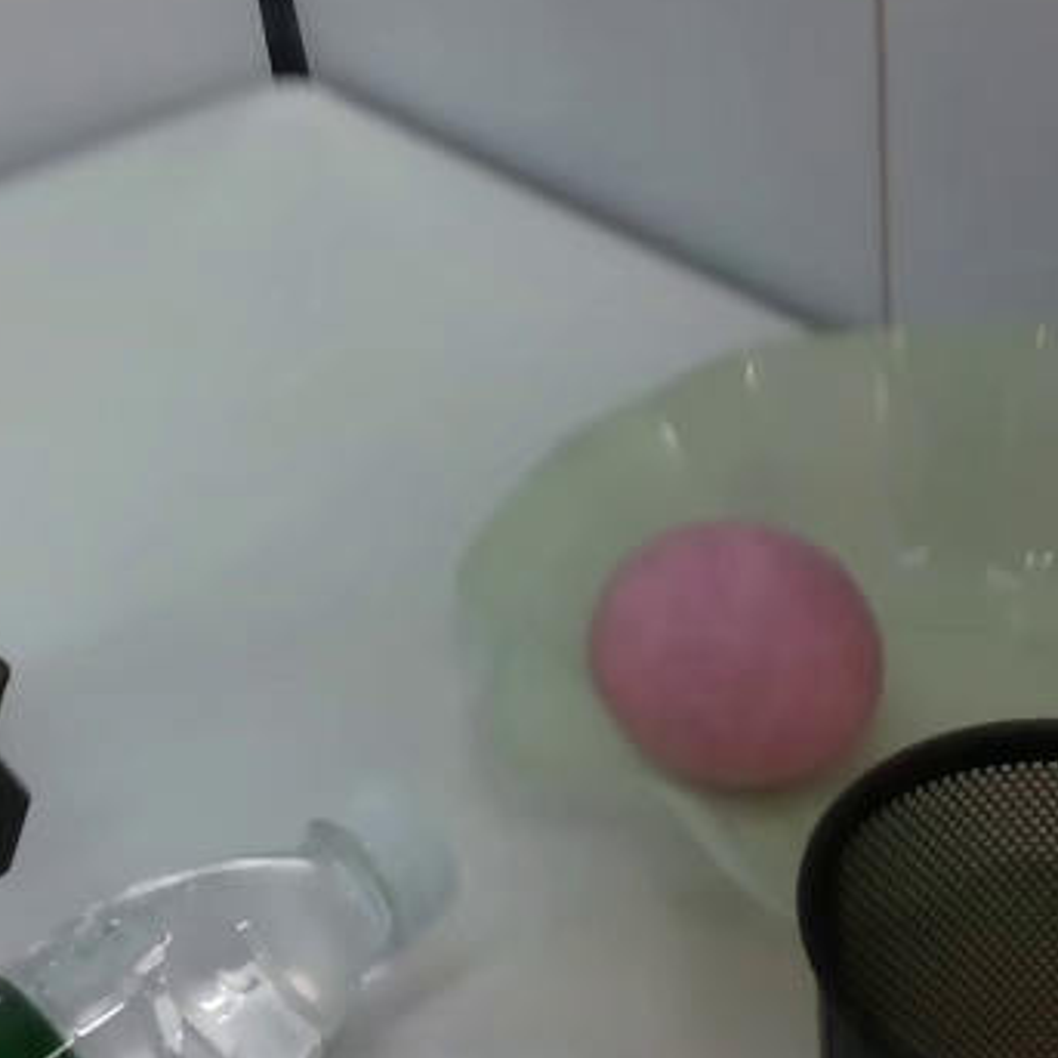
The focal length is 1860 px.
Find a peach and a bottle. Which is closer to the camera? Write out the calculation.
Peach: pixel (732, 652), depth ≈ 42.2 cm
Bottle: pixel (63, 1056), depth ≈ 35.7 cm
Depths: 35.7 < 42.2
Closer: bottle
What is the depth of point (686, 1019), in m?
0.404
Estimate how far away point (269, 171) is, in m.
0.823
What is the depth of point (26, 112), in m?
0.881
